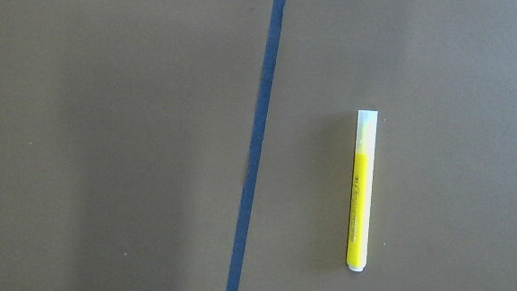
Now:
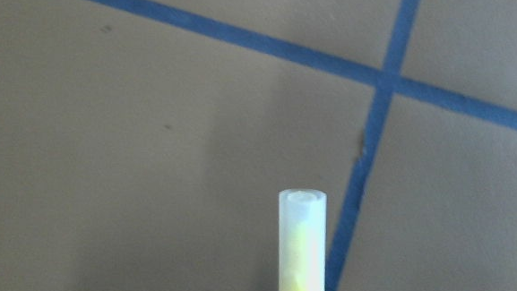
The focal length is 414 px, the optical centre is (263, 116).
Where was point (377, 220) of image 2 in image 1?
[294, 33]
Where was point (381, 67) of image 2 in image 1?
out of view
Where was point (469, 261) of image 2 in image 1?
[356, 51]
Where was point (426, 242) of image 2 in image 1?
[327, 42]
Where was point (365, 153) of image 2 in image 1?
out of view
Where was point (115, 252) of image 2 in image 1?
[124, 78]
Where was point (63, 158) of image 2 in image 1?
[77, 19]
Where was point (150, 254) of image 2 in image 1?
[147, 75]
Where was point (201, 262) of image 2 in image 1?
[182, 76]
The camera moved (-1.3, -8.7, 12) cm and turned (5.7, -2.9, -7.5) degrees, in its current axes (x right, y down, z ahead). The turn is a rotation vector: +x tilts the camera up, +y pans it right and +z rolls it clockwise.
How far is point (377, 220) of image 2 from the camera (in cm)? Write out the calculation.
Same point in image 1: (294, 33)
Lens distortion: small
With the camera's turn undone = (294, 33) rotated by (-5.7, 2.9, 7.5) degrees = (322, 81)
Parallax in y = 81 − 220 = -139 px
Pixels from centre = 81 − 116 = -35 px
Depth = (focal length × move down − pixels from centre × move ahead) / parallax = (414 × (-8.7) − (-35) × 12) / (-139) = (-3601.8 − (-420)) / (-139) = -3181.8 / (-139) = 22.9 cm
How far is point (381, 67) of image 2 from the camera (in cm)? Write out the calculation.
Same point in image 1: out of view, so can't triangulate
Estimated depth ≈ 23.0 cm
